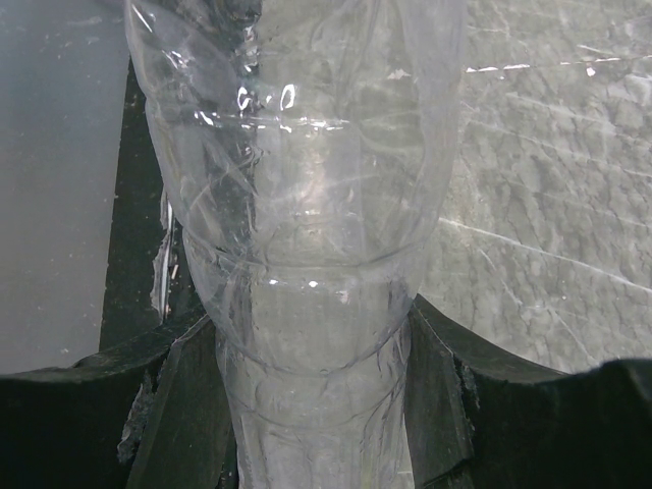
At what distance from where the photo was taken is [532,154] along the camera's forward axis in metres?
0.284

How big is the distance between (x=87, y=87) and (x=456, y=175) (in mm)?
331

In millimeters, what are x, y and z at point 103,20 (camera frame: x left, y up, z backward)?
(214, 206, -368)

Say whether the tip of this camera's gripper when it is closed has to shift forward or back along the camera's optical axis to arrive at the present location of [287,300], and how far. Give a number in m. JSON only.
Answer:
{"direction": "back", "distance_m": 0.054}

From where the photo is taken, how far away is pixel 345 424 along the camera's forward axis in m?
0.095

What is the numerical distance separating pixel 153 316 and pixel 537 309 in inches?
10.85

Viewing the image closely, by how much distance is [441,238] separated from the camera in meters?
0.283

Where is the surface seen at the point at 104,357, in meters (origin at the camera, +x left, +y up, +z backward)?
(0.046, -0.023, -0.080)

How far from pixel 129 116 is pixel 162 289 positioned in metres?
0.155

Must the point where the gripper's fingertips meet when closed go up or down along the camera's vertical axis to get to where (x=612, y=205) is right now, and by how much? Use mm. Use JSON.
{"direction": "up", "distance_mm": 44}

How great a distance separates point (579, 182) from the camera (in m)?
0.275

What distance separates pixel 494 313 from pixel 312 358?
209 mm

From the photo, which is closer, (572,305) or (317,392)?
(317,392)

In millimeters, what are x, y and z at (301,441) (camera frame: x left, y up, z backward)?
(8, -47, -94)

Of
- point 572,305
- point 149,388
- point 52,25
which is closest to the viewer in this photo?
point 149,388

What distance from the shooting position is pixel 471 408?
0.060 meters

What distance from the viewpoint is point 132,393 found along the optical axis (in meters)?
0.066

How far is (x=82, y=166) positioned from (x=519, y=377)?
1.249 ft

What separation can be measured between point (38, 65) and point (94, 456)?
440 millimetres

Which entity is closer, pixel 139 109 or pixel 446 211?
pixel 446 211

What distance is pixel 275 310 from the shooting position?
3.74 inches

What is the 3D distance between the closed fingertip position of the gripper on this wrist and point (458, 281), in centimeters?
15.7

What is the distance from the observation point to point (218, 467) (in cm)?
11.3

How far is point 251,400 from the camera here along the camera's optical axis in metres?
0.095

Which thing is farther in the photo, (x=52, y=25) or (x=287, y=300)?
(x=52, y=25)

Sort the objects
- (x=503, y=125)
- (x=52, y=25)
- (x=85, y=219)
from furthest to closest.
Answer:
(x=52, y=25)
(x=85, y=219)
(x=503, y=125)

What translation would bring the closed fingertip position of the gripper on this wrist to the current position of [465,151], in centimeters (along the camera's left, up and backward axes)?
(-10.2, 8.5, -14.3)
